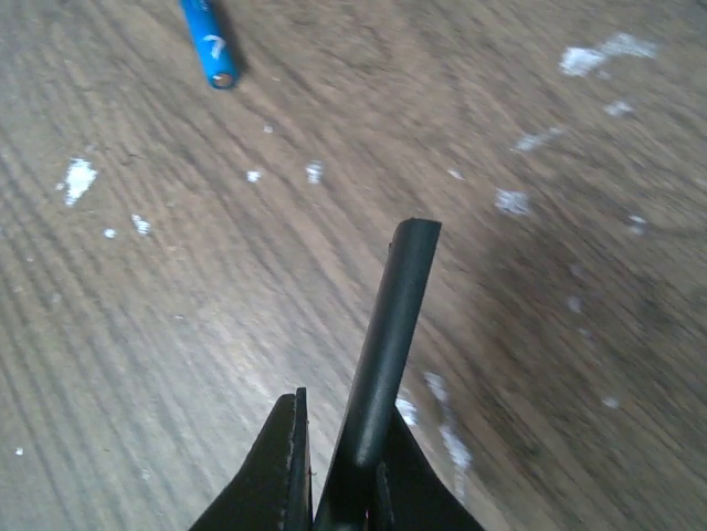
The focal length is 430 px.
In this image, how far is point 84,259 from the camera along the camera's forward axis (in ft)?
0.575

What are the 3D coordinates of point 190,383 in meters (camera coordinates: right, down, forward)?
(-0.056, 0.041, 0.150)

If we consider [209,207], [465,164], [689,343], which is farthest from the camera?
[209,207]

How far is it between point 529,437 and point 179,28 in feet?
0.632

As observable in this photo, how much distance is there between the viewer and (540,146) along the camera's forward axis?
12.0cm

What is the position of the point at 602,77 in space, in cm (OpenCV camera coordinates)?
(6.9, -5.1, 11.6)

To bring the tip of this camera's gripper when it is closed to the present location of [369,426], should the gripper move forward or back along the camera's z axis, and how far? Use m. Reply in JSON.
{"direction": "back", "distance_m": 0.026}

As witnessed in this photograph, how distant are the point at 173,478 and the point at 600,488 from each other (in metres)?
0.131

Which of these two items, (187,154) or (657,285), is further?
(187,154)

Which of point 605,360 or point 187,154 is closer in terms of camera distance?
point 605,360

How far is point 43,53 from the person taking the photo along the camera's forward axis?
0.659 feet

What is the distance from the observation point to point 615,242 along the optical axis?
110 millimetres

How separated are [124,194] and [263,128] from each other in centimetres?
6.6

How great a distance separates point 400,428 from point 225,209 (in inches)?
4.22

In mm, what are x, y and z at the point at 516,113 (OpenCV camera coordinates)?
(47, -44, 123)

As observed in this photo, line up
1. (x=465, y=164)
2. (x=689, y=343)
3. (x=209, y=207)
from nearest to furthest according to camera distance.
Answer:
(x=689, y=343)
(x=465, y=164)
(x=209, y=207)

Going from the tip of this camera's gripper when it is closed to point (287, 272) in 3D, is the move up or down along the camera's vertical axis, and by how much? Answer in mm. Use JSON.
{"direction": "up", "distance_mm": 32}

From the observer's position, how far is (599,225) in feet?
0.368

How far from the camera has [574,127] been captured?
0.117 m

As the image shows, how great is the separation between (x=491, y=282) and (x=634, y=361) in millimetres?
39

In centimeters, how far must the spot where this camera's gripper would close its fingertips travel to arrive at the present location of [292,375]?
4.7

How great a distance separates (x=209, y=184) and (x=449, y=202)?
8.7 cm

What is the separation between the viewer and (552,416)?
0.110m

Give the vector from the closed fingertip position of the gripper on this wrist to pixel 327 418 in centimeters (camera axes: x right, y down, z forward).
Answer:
(-0.9, 1.2, 3.6)

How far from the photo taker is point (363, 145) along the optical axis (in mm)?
138

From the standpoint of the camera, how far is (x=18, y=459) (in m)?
0.174
